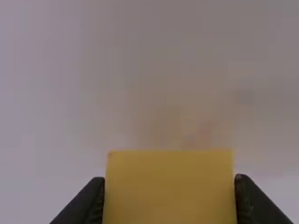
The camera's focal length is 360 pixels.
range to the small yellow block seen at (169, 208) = 8.7 centimetres
